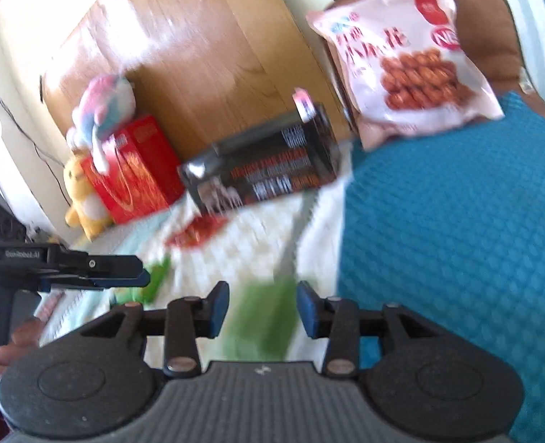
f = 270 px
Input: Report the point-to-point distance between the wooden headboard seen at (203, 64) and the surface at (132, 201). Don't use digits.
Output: Thirty-three centimetres
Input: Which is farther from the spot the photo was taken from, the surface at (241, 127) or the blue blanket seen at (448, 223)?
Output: The surface at (241, 127)
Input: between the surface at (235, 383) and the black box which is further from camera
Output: The black box
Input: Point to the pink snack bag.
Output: (408, 64)
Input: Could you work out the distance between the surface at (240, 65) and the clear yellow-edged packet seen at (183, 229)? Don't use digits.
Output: Not in view
